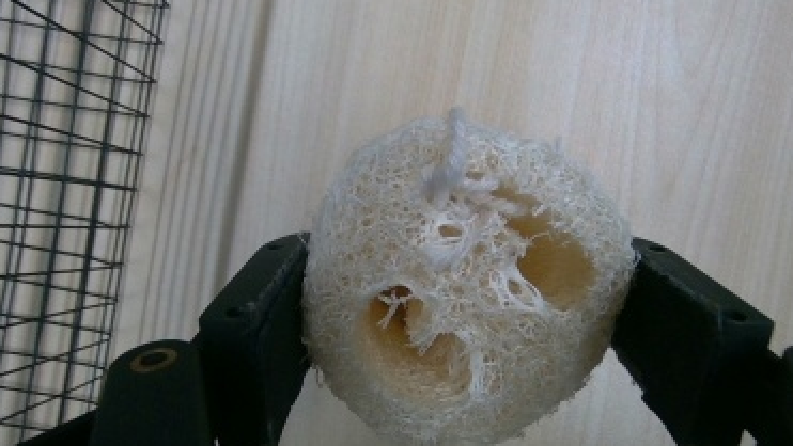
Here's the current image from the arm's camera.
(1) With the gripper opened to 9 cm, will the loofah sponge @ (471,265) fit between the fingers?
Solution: Yes.
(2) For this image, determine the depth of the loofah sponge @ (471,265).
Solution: 7.7 cm.
